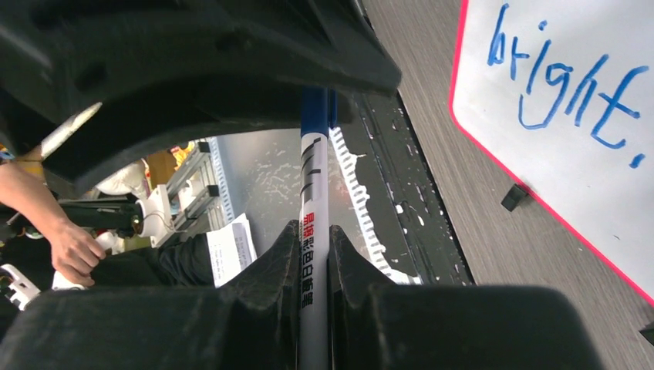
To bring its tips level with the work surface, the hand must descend 28 centimeters.
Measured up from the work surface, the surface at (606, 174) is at 9 centimeters.
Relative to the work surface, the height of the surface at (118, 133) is 35 centimeters.
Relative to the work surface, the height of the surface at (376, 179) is 0 centimeters.
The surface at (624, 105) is 12 centimeters above the work surface.
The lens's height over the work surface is 38 centimeters.
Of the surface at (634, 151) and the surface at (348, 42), the surface at (348, 42) is higher.
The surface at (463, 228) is 0 centimeters above the work surface.
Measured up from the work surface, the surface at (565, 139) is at 9 centimeters.
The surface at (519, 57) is 11 centimeters above the work surface.
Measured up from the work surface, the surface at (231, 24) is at 34 centimeters.
